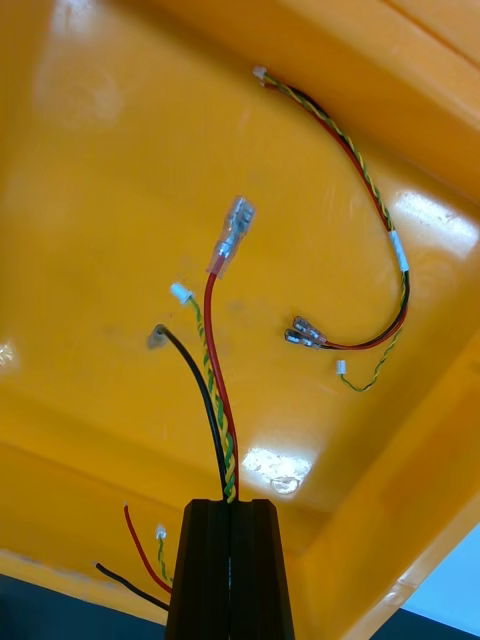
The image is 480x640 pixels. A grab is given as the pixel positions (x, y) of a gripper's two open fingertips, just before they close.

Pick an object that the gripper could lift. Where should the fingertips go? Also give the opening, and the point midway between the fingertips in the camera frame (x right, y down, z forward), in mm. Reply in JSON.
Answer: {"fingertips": [[191, 416], [242, 404]], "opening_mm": 28, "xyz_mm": [-8, 47, 205]}

